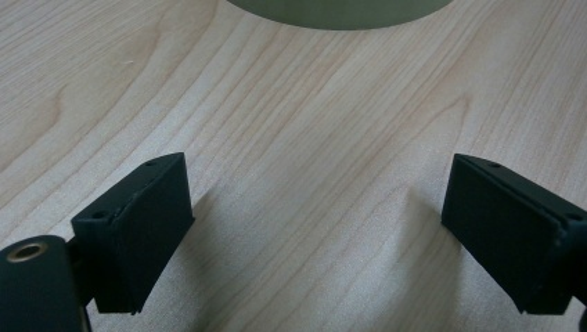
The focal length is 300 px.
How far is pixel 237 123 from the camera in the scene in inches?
4.54

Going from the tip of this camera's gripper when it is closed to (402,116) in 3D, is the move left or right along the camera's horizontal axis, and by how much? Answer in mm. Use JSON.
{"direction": "right", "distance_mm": 33}

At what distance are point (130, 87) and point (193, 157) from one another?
1.73 inches

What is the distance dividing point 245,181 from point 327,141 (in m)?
0.03

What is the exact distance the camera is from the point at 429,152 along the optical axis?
110 millimetres

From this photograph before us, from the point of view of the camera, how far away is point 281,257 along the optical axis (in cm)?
9.4

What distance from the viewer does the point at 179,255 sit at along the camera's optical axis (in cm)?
9.4

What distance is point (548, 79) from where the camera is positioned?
0.13 m

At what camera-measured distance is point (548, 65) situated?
0.13 m

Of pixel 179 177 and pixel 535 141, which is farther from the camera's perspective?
pixel 535 141

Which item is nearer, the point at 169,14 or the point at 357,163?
the point at 357,163

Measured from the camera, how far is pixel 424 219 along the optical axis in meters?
0.10

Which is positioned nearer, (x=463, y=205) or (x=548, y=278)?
(x=548, y=278)

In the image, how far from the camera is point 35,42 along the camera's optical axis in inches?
5.26

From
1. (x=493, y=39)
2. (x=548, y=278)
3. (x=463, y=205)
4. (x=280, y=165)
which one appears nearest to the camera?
(x=548, y=278)

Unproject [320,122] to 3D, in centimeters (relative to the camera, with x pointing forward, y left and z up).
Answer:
(11.6, -1.0, 1.7)

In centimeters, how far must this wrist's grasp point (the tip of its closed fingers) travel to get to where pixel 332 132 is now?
2.1

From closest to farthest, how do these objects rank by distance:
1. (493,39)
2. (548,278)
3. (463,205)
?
(548,278)
(463,205)
(493,39)

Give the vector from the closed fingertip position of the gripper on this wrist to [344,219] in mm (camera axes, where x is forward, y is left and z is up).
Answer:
(-14, -7, -10)

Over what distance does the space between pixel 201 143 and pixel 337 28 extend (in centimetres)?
8.0

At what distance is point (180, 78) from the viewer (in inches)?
4.91

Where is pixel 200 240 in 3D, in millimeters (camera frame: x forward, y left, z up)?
(96, 30, -24)

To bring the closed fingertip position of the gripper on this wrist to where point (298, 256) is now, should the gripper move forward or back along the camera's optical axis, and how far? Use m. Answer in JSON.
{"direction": "back", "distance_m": 0.019}

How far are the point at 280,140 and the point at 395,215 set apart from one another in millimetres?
48

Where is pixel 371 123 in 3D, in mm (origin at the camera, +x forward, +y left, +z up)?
(115, -30, 16)

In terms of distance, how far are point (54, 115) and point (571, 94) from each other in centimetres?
20.7

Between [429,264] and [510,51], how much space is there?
0.345 ft
